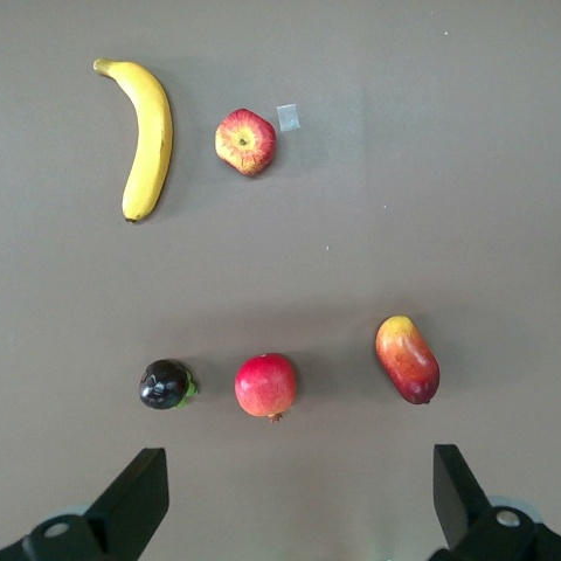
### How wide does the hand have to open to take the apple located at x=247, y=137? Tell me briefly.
About 6.8 cm.

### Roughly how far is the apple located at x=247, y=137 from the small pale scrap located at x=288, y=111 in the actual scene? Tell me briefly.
Roughly 8.0 cm.

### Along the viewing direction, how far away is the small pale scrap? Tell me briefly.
Close to 55.3 cm.

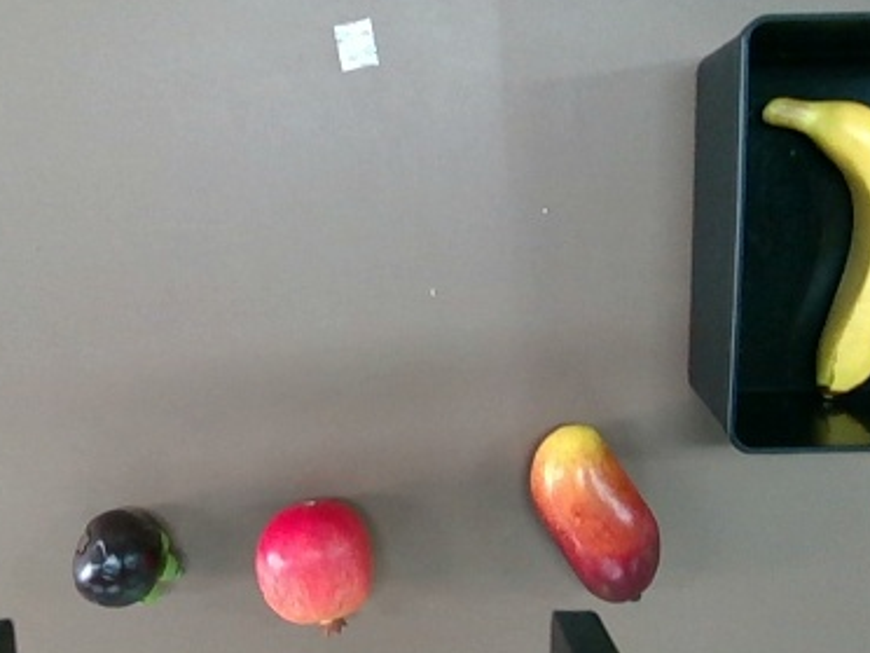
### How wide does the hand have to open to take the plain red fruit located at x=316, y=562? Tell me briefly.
About 7.5 cm.

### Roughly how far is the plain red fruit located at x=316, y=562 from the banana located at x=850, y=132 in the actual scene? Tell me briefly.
Roughly 41.8 cm.

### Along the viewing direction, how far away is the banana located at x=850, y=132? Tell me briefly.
Close to 54.7 cm.

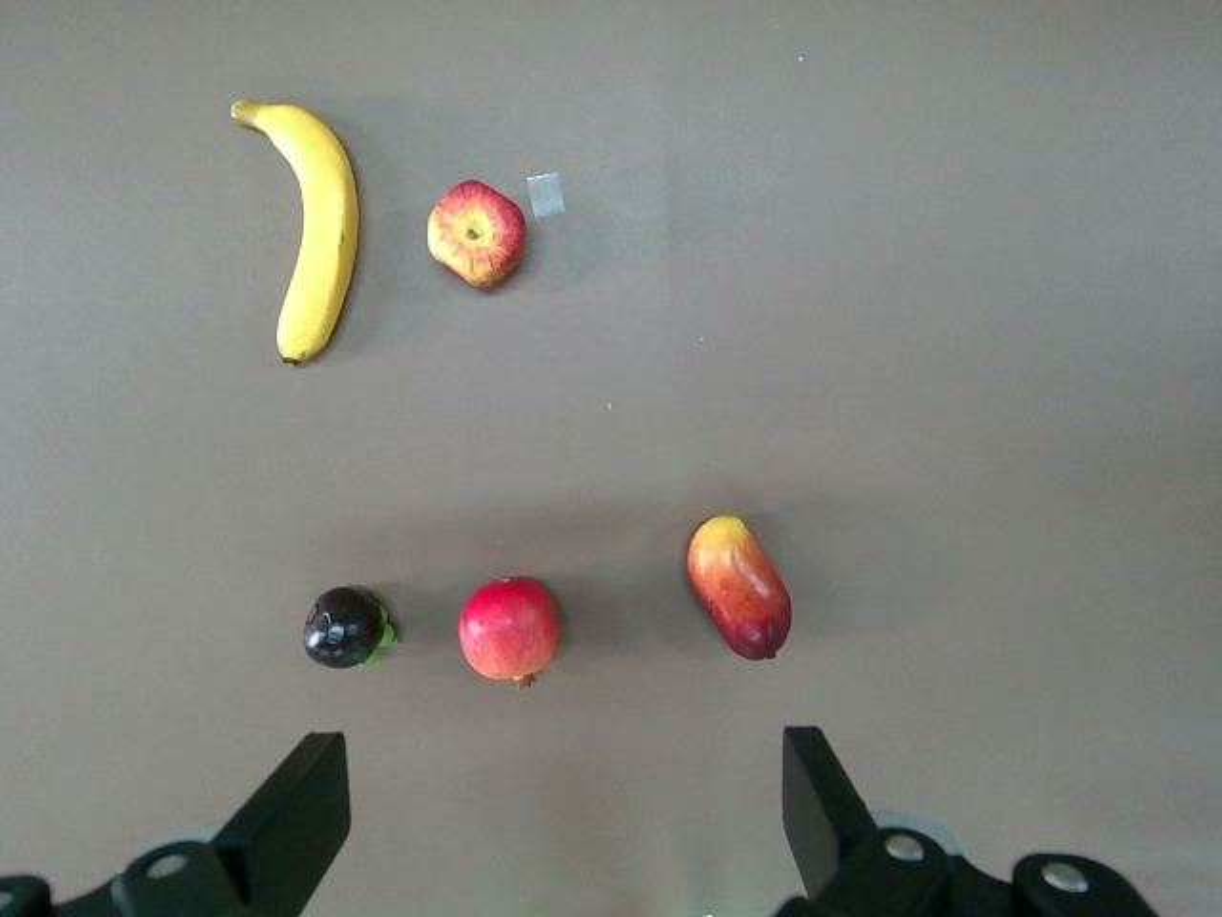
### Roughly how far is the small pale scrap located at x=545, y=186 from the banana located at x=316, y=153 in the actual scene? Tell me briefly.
Roughly 16.4 cm.

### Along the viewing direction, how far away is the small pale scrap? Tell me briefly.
Close to 56.0 cm.

